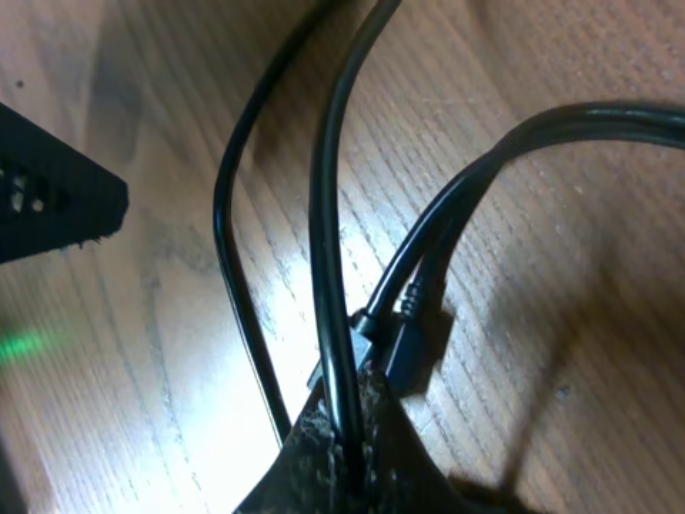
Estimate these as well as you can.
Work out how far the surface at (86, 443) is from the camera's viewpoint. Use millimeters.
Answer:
209 mm
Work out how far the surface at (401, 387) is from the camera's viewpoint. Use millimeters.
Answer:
140 mm
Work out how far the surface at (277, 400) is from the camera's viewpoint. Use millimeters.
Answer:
164 mm
